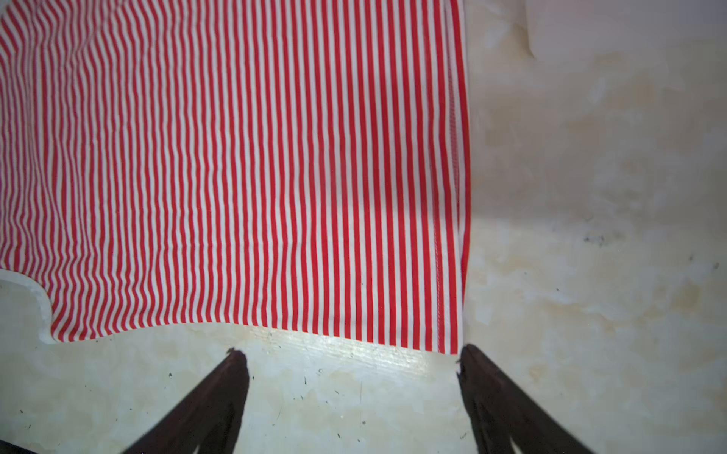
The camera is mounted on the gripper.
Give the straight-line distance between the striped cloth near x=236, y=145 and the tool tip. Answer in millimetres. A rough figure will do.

About 217 millimeters

